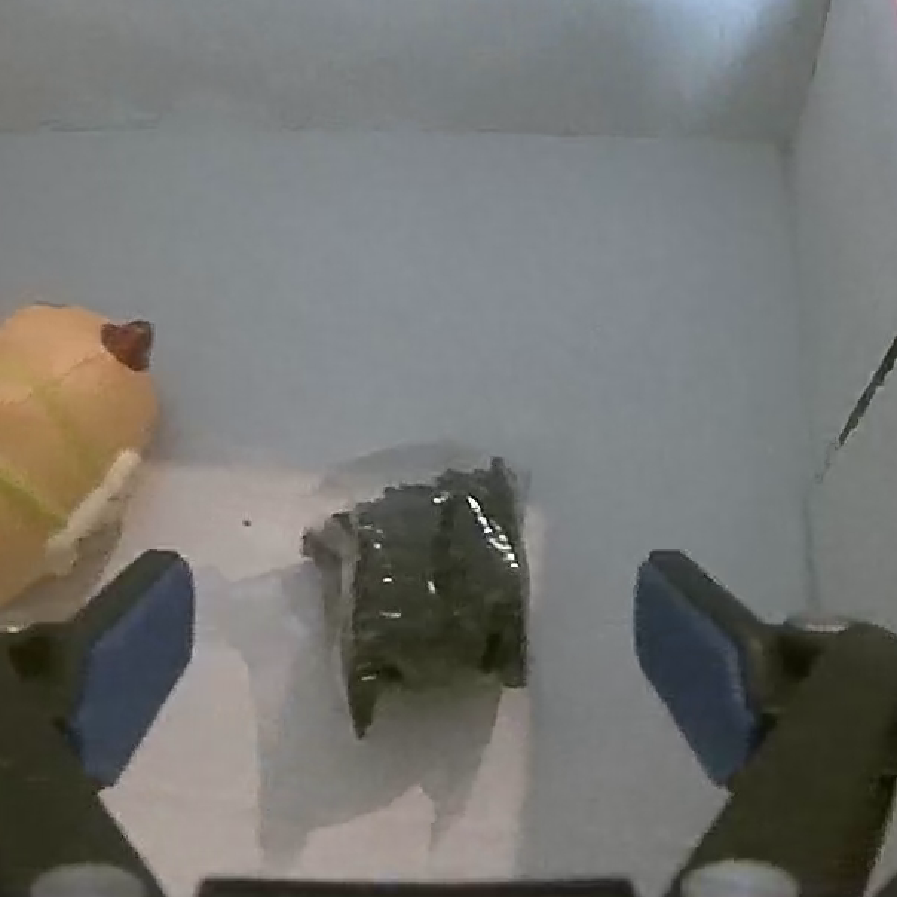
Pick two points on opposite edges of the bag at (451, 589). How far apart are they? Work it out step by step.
Real size ≈ 3.8 cm
Edges: (331, 623), (527, 568)
Size in pixels = √((527 − 331)² + (623 − 568)²) = 204 px
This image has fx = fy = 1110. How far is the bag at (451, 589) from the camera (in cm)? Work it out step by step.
Depth = focal length × real size ÷ size in pixels = 1110 × 3.8 ÷ 204 = 20.7 cm
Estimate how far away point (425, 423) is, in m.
0.235
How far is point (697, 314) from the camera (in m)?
0.245
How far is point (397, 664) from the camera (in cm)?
19.3
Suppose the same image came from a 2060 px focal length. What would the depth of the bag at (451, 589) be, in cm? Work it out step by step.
Depth = focal length × real size ÷ size in pixels = 2060 × 3.8 ÷ 204 = 38.4 cm
